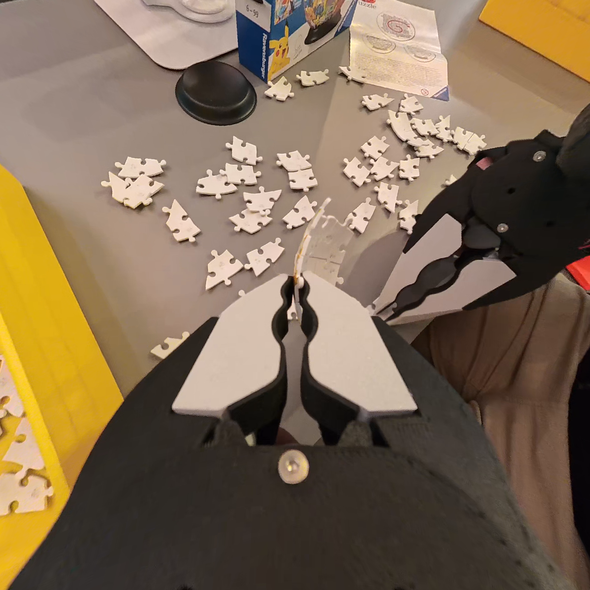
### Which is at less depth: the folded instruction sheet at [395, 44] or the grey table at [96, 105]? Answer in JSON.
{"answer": "grey table"}

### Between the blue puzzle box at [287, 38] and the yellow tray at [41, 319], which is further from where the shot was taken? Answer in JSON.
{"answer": "blue puzzle box"}

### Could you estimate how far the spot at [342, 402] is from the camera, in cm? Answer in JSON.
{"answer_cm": 6}

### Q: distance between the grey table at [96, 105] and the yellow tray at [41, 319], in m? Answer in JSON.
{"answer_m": 0.26}

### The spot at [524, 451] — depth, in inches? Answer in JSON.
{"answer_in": 10}

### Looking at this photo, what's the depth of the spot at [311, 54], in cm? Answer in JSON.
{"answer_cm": 34}

